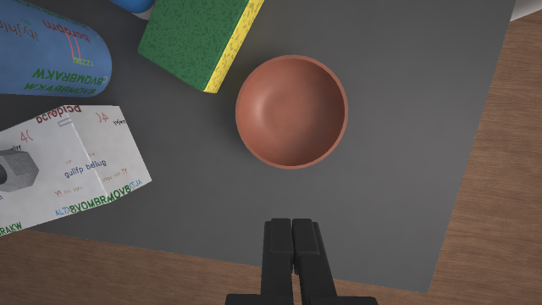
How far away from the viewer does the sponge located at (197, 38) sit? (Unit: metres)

0.178 metres.

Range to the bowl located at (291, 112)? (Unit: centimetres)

21.5 centimetres.

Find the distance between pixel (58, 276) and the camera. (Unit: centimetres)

138.5 centimetres.

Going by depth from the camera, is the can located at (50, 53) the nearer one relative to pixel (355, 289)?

Yep.

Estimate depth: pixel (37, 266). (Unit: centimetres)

138.5 centimetres.

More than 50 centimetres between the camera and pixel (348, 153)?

Nope.

